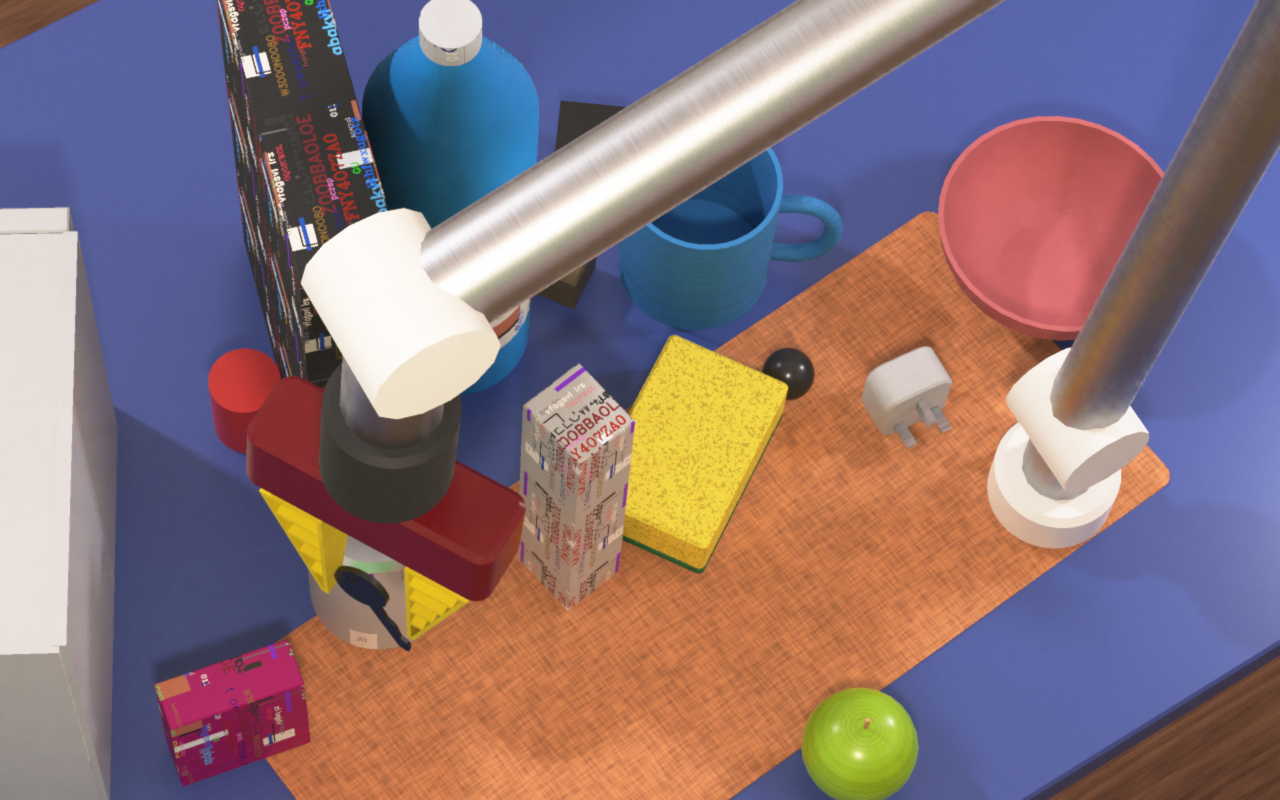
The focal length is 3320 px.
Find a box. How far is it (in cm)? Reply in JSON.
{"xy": [234, 712], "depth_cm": 166.5}
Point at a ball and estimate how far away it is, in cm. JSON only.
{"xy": [791, 371], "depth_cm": 182.2}
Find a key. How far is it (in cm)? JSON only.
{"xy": [370, 596], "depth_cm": 144.0}
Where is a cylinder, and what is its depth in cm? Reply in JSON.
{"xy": [239, 393], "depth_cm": 177.6}
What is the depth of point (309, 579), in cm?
174.6
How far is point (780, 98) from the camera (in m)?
1.205
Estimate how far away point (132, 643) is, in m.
1.763
